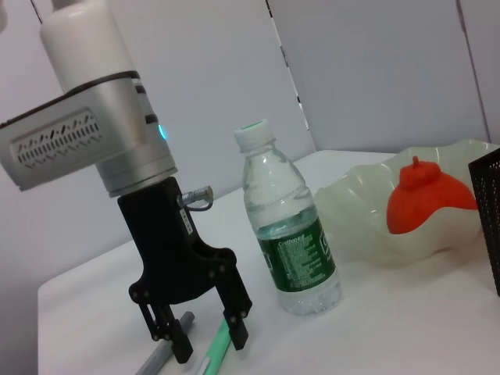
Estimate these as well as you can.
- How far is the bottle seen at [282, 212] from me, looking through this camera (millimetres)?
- About 395 mm
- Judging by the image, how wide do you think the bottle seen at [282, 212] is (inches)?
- About 2.2 in
